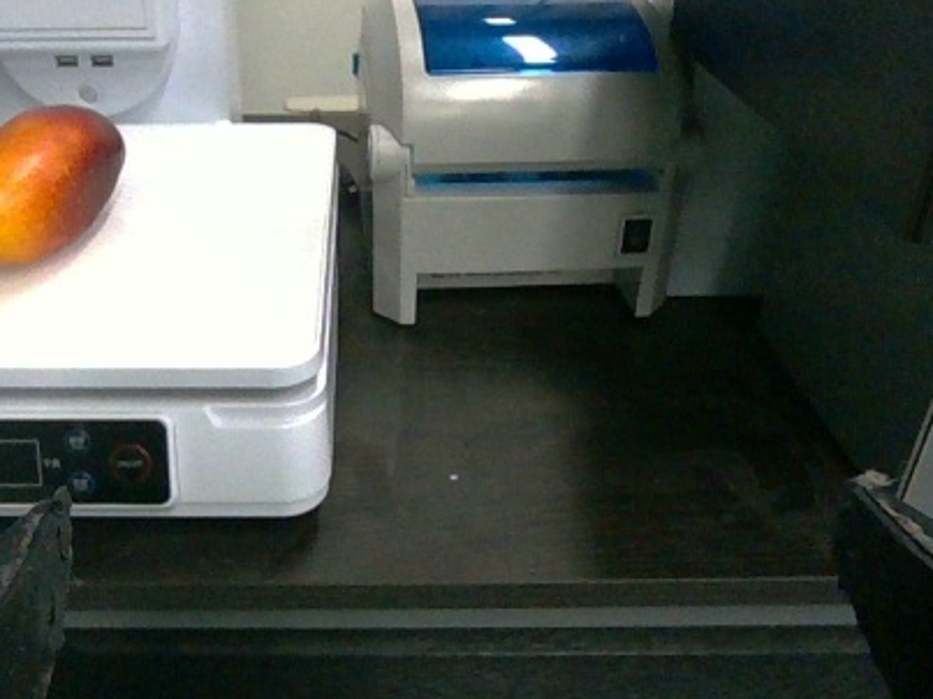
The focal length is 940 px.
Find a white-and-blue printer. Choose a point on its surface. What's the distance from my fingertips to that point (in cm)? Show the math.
Where the fingertips would meet: at (439, 526), depth ~ 10.1 cm
White-and-blue printer: at (526, 98), depth ~ 49.0 cm
Ahead = object depth - fingertip depth = 49.0 - 10.1 = 38.9 cm
Right of the fingertips ~ 8.0 cm
Down from the fingertips ~ -13.6 cm
Straight-line distance = sqrt(ahead**2 + right**2 + down**2) = sqrt(38.9**2 + 8.0**2 + (-13.6)**2) = 42.0 cm
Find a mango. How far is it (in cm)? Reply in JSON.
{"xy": [38, 184], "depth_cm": 41.0}
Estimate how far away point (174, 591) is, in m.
0.381
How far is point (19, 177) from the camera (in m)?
0.408
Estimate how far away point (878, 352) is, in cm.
41.9
